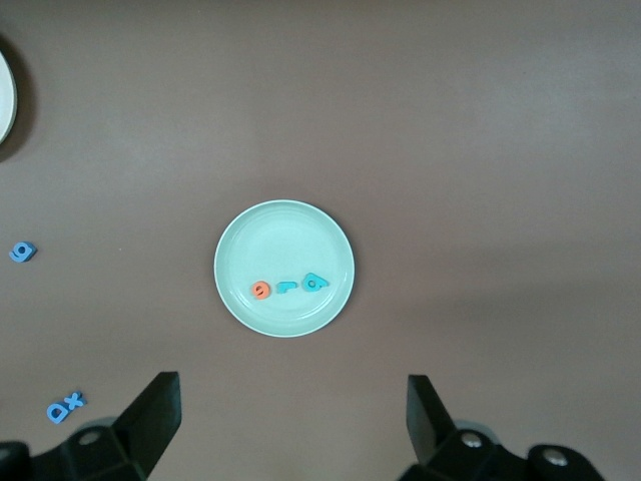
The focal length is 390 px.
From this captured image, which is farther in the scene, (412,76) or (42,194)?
(42,194)

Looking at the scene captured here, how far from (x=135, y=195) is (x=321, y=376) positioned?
0.386 metres

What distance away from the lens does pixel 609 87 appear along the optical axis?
20.69 inches

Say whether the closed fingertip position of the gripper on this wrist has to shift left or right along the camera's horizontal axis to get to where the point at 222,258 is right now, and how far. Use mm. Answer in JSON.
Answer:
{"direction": "left", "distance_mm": 132}

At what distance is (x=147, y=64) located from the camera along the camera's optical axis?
0.535 meters

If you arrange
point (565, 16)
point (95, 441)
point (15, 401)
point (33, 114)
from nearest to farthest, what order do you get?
point (95, 441)
point (565, 16)
point (33, 114)
point (15, 401)

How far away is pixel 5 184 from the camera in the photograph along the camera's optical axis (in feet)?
1.848

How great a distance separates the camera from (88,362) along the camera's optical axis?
1.971 feet

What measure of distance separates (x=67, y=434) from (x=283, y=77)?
0.651 metres

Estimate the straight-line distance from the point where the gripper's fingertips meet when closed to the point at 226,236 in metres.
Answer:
0.406

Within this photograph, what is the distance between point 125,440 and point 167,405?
26mm

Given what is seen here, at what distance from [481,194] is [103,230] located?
0.553 meters

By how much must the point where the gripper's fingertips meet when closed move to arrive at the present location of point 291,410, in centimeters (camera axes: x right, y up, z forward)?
(-3.8, -20.4, 44.1)

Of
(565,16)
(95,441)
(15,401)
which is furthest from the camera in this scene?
(15,401)

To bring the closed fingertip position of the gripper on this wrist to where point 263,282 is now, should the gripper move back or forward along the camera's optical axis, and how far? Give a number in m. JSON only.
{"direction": "forward", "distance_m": 0.405}

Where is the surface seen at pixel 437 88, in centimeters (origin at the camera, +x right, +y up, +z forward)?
(15.7, 21.1, 53.1)

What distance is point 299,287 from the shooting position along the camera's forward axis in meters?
0.570

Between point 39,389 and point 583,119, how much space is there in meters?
0.909

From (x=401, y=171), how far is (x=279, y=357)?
12.99 inches

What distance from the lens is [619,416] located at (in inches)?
23.25

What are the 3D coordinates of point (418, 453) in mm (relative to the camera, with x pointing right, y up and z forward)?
(32, -71, 129)

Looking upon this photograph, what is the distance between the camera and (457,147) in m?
0.542

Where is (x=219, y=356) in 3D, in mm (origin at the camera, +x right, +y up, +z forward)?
(-159, -176, 595)

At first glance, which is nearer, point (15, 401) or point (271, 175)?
point (271, 175)

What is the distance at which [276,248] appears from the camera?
562mm

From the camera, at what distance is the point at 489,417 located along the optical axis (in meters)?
0.597

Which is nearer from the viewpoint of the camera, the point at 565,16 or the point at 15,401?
the point at 565,16
